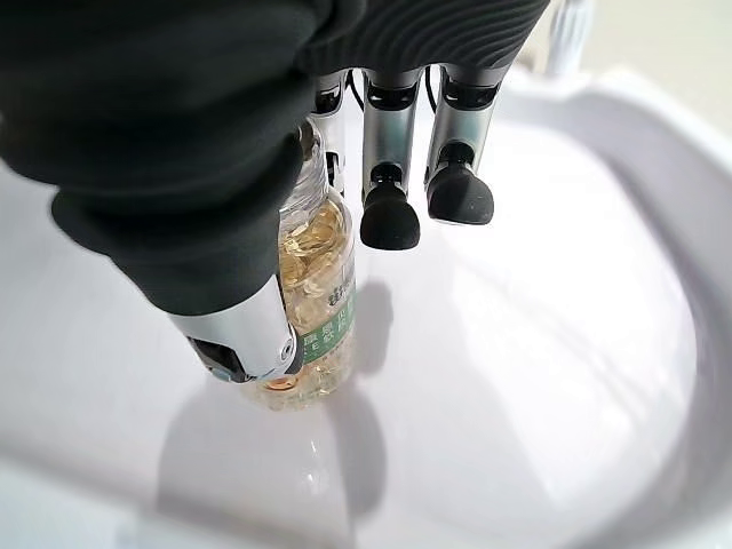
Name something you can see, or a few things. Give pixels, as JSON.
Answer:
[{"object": "medicine bottle", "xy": [312, 301]}]

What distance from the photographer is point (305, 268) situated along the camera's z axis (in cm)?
10.6

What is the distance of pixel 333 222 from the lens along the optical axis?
0.110 meters
